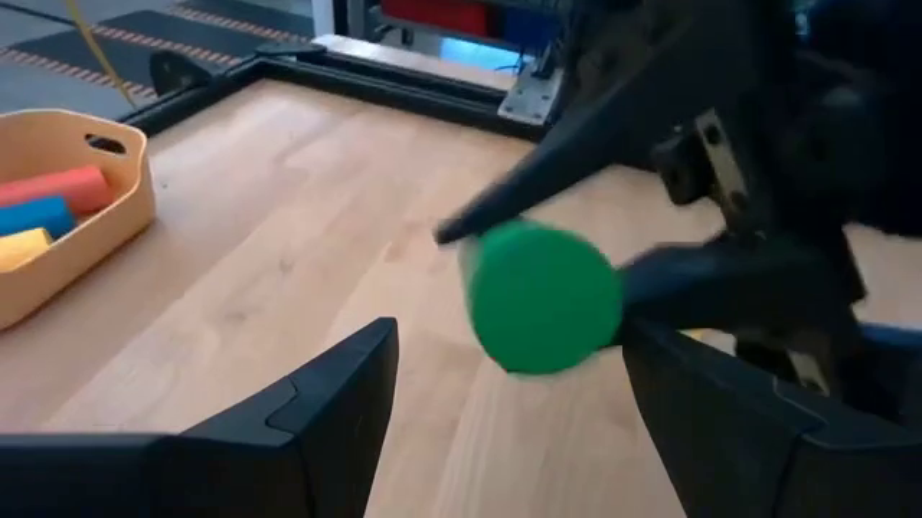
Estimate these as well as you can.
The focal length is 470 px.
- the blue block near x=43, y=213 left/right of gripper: left
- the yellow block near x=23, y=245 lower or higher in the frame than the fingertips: higher
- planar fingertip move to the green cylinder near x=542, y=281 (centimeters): right: 0.5 and up: 2.1
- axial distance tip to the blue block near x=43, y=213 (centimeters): 17.8
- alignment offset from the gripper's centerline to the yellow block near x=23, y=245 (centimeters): left: 26.0 and down: 2.4
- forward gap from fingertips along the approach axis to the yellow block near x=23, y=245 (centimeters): 15.1
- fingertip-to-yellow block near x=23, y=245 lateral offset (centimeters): left: 26.0
